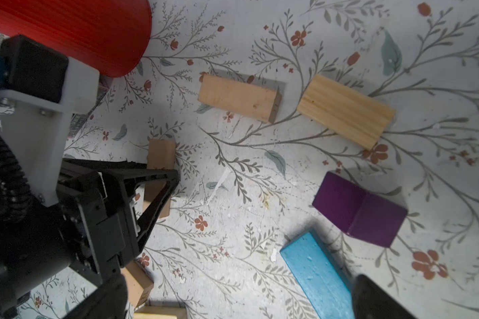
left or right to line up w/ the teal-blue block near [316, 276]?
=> Right.
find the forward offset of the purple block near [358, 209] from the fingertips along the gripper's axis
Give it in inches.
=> Roughly 2.0 inches.
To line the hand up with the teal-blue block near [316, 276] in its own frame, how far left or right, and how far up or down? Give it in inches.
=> Right by 2.3 inches, down by 2.4 inches.
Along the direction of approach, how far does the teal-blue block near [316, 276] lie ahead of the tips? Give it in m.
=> Roughly 0.050 meters.
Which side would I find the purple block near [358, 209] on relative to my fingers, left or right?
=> Right.
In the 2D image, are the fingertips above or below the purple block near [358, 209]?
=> Below.
